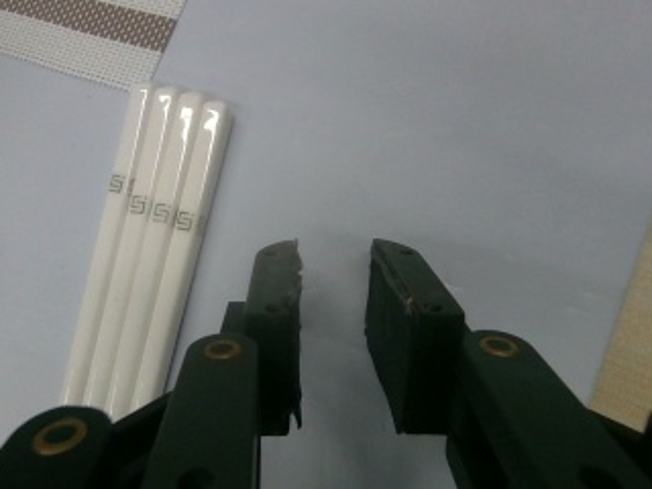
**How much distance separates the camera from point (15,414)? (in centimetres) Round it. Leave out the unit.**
12

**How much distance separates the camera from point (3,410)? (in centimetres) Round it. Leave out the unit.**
12

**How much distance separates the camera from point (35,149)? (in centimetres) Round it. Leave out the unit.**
13

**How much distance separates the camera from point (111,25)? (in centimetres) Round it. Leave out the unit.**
13

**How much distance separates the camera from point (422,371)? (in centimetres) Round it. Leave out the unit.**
7

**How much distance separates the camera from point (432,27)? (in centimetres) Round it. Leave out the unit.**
12

